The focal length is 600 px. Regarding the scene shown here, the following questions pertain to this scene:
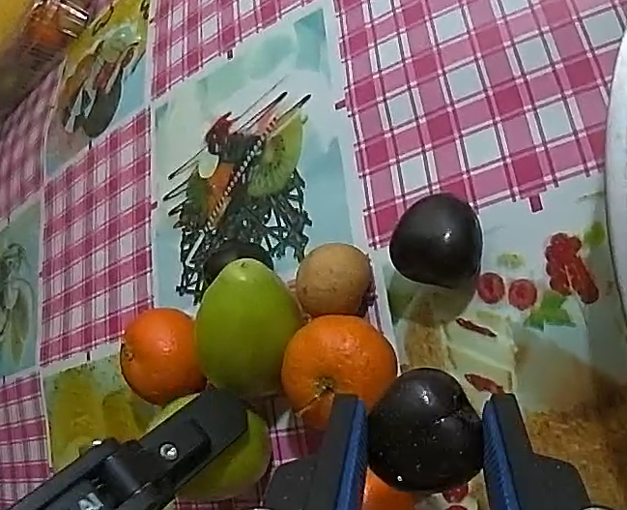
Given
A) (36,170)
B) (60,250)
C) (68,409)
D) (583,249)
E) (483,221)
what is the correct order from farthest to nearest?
(36,170) → (60,250) → (68,409) → (483,221) → (583,249)

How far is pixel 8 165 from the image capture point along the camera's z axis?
43.6cm

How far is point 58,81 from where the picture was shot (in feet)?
1.366

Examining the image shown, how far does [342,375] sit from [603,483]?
0.275 ft

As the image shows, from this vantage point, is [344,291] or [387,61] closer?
[344,291]

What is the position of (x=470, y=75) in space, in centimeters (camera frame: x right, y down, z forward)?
(5.4, -6.4, 19.8)

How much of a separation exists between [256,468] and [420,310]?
8.3 centimetres

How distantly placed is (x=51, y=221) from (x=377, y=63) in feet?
0.838

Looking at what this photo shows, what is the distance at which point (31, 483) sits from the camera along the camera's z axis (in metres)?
0.341

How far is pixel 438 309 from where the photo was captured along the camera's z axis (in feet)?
0.626

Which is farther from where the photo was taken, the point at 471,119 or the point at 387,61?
the point at 387,61

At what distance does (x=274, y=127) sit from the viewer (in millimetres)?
253

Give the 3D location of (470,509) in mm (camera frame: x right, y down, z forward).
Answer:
(47, 80, 169)

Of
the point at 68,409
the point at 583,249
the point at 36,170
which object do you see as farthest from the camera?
the point at 36,170

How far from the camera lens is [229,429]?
190 millimetres

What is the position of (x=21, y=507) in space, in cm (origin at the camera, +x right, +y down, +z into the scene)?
(-6.5, 5.2, 10.8)

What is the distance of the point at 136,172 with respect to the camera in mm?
316

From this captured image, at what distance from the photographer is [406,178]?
20.7 centimetres

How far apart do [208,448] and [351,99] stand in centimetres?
14.0

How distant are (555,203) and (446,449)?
3.64 inches

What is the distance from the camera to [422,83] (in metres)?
0.210

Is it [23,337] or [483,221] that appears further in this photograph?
[23,337]

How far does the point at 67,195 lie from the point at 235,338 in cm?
22.8
